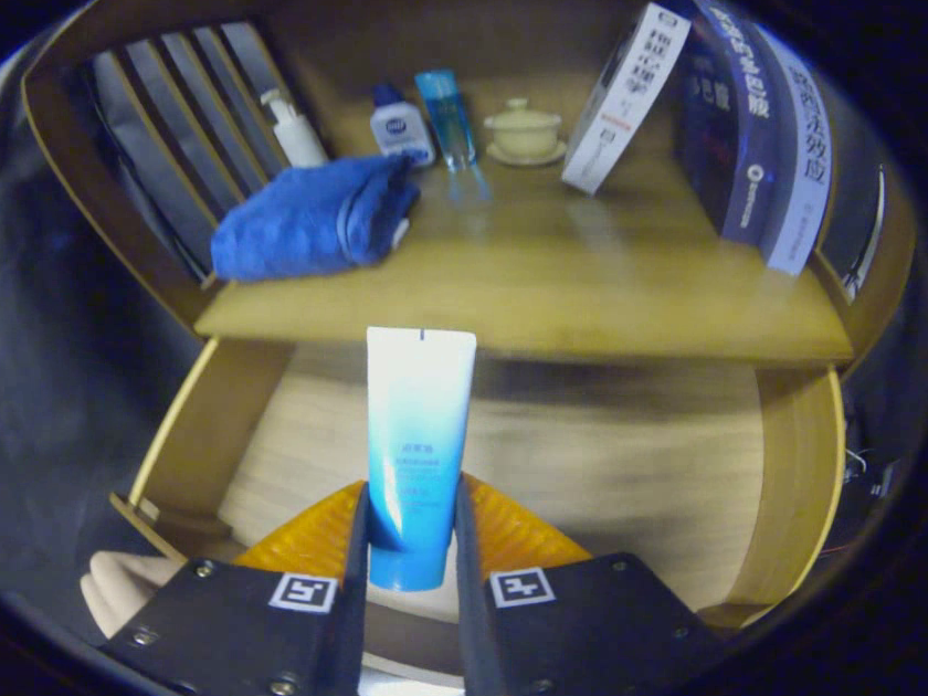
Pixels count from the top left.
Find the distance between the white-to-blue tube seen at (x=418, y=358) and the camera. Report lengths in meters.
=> 0.115m, roughly.
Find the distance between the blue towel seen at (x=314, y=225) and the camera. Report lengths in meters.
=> 0.233m, roughly.
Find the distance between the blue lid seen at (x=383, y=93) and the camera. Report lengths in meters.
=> 0.290m, roughly.
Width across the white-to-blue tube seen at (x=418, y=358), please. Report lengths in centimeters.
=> I'd estimate 3.1cm.
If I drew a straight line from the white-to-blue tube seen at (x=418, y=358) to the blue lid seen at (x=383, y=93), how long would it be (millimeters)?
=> Close to 360mm.
